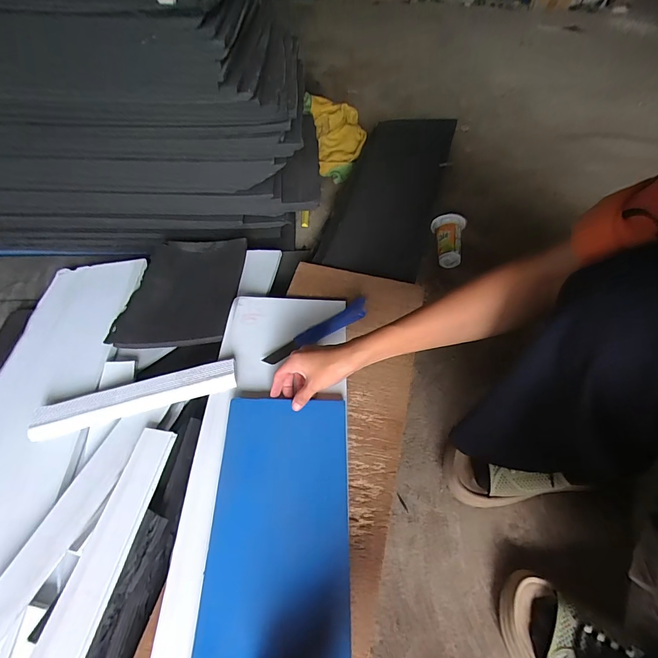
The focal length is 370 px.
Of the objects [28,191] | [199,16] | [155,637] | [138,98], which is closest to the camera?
[155,637]

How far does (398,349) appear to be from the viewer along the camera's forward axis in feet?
1.382

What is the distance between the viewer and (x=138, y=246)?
0.772m

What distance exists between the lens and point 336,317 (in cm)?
58.2

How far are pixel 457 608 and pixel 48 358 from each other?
2.227ft

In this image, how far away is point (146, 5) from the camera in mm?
436

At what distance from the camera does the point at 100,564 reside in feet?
1.309

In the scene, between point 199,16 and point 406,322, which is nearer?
point 406,322

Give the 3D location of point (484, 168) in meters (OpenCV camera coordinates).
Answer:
(0.388, -0.401, 0.931)

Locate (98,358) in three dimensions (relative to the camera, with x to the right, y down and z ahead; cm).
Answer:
(-35.3, 4.5, 57.0)

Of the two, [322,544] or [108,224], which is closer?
[322,544]

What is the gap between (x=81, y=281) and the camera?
2.223 ft

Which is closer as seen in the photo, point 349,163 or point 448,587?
point 448,587

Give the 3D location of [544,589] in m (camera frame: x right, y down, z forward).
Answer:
(0.257, 0.312, 0.445)

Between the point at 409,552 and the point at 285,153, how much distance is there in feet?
1.992

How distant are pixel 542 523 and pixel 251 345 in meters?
0.475

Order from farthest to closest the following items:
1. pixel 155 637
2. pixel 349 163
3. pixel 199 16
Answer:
pixel 349 163, pixel 199 16, pixel 155 637

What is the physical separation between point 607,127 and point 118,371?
1.876 meters

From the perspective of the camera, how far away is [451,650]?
1.417ft

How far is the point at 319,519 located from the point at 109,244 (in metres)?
0.668

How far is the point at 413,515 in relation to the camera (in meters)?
0.511

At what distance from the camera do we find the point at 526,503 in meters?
0.524

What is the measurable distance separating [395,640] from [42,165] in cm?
86.2
